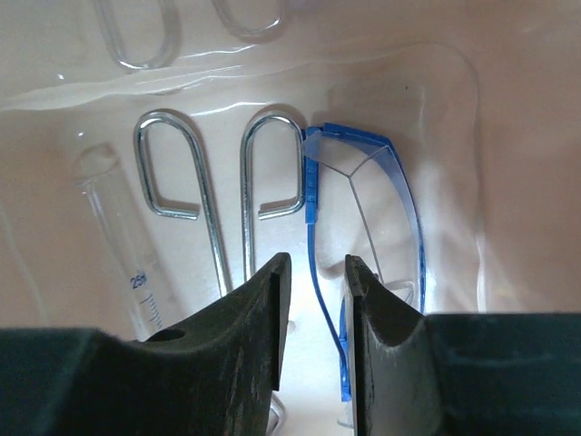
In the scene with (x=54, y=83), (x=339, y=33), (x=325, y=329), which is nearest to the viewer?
(x=339, y=33)

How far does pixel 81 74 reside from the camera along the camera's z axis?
179mm

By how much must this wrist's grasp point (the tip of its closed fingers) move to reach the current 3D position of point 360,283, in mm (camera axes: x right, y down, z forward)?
(10, 1, -36)

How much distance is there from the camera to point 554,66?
0.159 meters

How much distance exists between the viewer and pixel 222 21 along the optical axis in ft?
0.540

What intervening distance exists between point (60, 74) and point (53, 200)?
60 mm

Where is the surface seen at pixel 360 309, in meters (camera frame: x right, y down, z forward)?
(0.017, 0.022, 0.094)

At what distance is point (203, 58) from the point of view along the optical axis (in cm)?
17.0

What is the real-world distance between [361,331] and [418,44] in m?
0.132

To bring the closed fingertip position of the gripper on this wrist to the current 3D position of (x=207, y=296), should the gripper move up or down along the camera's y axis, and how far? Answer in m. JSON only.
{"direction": "down", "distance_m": 0.022}

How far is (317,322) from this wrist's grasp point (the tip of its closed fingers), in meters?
0.069

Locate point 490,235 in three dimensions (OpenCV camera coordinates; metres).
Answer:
(0.099, 0.009, 0.185)

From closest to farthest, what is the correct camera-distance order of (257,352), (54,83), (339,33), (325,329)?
1. (257,352)
2. (339,33)
3. (54,83)
4. (325,329)

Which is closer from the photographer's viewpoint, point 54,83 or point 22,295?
point 54,83

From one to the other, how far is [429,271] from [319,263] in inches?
2.18

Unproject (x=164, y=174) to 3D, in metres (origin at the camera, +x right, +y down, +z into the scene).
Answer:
(-0.058, -0.020, 0.189)

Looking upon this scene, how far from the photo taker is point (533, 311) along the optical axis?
7.75 inches

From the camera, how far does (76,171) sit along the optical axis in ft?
0.638

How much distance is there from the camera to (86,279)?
214 millimetres

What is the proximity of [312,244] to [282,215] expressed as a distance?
20mm

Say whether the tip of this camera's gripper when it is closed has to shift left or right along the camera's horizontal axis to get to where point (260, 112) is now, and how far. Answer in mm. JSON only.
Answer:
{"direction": "left", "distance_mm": 24}

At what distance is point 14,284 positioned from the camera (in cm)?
22.0

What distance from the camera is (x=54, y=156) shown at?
194 mm

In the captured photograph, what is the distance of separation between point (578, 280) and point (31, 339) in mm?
232

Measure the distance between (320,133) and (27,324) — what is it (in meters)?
0.189

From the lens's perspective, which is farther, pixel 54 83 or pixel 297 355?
pixel 297 355

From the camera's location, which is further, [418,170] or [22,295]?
[22,295]
